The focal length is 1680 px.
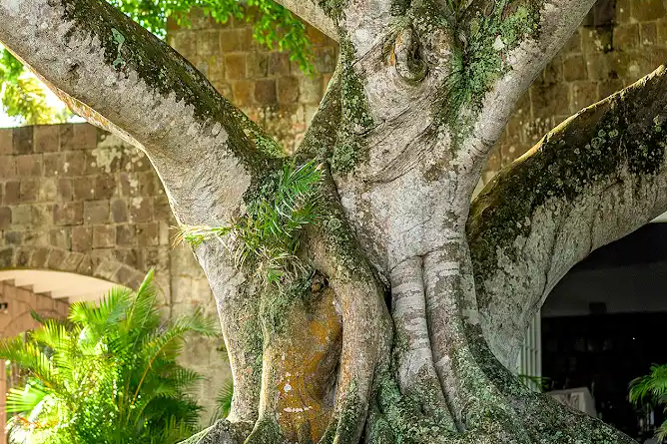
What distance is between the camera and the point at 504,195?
30.4 ft

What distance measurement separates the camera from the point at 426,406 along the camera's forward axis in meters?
8.14

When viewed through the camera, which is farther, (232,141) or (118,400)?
(118,400)

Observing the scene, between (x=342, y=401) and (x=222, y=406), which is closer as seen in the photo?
(x=342, y=401)

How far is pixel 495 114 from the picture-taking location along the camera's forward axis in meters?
8.61

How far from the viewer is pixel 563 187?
922 cm

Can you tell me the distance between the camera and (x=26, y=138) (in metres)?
15.2

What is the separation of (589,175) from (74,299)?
13064mm

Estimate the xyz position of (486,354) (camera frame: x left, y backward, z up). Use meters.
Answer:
(-0.76, -8.54, -0.67)

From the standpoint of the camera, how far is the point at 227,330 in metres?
8.85

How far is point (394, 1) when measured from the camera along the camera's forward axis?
8.75 m

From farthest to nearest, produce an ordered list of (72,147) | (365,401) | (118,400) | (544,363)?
(544,363) > (72,147) > (118,400) > (365,401)

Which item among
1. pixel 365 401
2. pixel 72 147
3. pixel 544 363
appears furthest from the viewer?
pixel 544 363

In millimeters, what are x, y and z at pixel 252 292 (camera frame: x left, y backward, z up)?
(422, -8736, -369)

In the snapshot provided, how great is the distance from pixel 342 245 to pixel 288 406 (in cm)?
84

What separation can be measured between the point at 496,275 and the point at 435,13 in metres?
1.42

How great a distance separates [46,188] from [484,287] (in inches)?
281

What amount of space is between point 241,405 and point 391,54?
1954 mm

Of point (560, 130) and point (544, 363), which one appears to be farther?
point (544, 363)

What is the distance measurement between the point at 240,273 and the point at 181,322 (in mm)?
5696

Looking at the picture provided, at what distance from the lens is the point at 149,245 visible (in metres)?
15.0

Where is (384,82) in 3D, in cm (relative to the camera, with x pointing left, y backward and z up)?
(-26, -871, 72)

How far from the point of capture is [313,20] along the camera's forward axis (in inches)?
361
